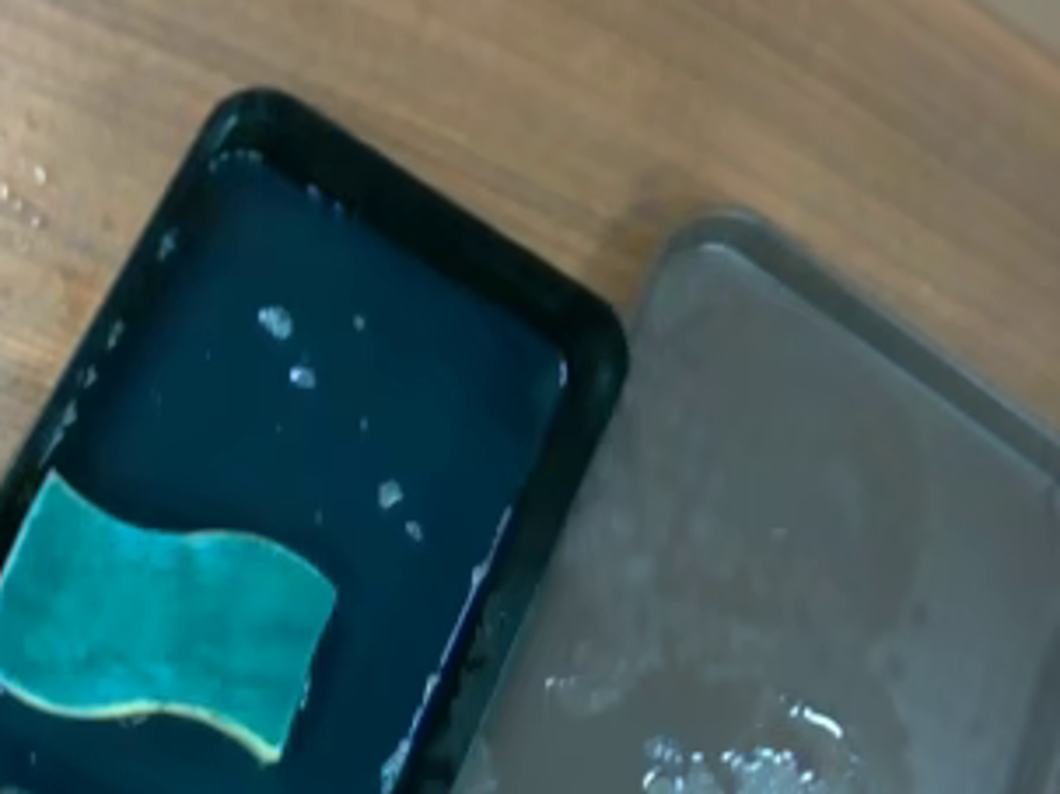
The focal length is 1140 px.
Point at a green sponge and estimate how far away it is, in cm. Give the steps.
Location: (145, 620)
Edges: (0, 577), (307, 672)
Size in pixels = sqrt((307 - 0)^2 + (672 - 577)^2) = 321 px
Real size ≈ 10.8 cm
Depth = focal length * real size / size in pixels = 1140 * 10.8 / 321 = 38.4 cm
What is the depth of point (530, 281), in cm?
44.1
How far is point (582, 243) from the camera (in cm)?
49.1
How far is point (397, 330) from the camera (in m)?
0.452
